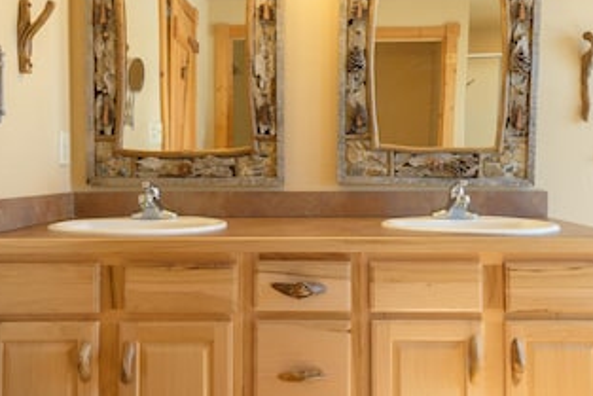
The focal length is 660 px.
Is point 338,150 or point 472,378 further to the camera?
point 338,150

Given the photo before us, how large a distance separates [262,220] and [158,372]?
25.3 inches

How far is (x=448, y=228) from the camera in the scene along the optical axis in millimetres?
1765

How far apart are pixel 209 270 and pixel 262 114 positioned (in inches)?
28.9

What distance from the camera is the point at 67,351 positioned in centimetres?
162

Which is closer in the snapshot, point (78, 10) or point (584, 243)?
point (584, 243)

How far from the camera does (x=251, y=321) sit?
5.30ft

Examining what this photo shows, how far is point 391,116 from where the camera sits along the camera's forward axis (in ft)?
7.07

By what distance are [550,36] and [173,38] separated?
1.26 m

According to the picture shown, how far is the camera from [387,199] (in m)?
2.17

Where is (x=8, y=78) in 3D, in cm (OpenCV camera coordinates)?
(-78, -33, 180)

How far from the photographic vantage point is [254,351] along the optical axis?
161 cm

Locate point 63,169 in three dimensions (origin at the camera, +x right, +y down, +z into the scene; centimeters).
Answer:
(-76, -10, 218)

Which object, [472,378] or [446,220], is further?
[446,220]

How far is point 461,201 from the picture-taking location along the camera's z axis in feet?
6.51

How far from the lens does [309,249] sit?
1.59 metres

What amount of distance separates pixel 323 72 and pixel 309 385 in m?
1.06

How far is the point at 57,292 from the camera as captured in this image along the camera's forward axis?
1616 millimetres

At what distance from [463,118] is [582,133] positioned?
419 mm

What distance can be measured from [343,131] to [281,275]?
2.38 ft

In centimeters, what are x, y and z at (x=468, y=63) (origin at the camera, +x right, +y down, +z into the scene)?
(57, -45, 214)
